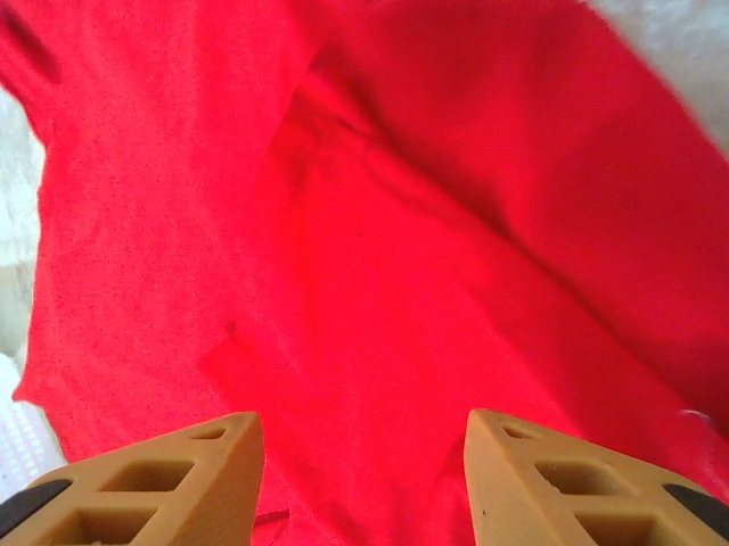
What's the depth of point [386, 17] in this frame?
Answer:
roughly 13.9 centimetres
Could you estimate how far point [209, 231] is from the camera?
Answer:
roughly 23.4 centimetres
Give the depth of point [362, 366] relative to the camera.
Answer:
roughly 18.8 centimetres
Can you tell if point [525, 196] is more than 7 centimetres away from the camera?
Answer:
yep
